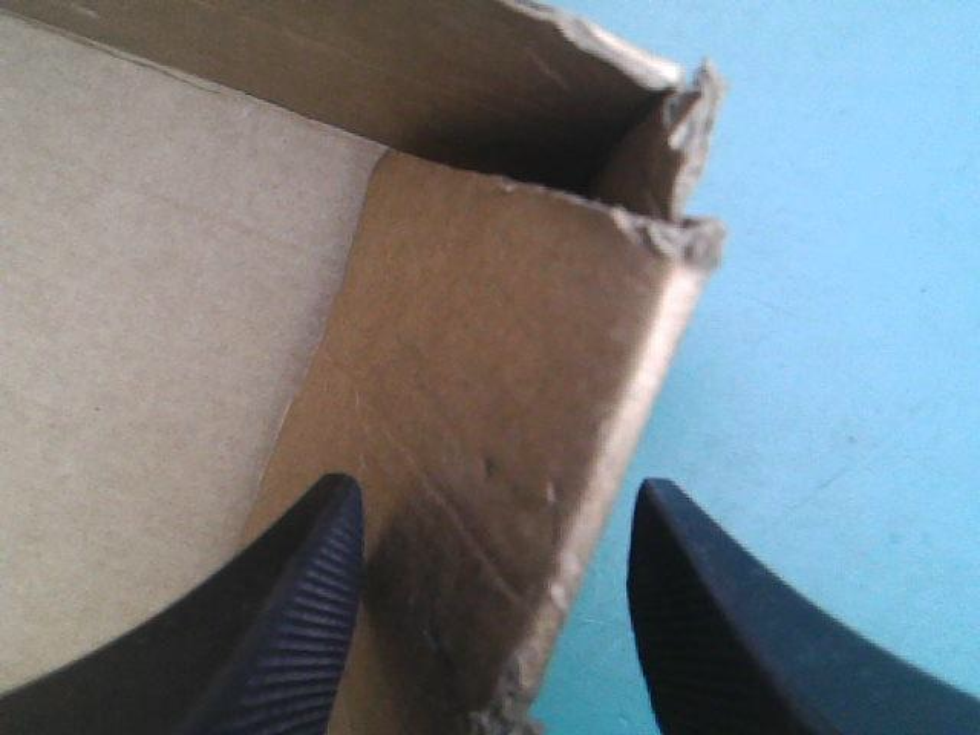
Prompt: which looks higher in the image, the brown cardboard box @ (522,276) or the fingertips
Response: The brown cardboard box @ (522,276)

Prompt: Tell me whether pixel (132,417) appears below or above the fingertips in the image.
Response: Above

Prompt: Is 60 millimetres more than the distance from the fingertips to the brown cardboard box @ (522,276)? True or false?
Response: True

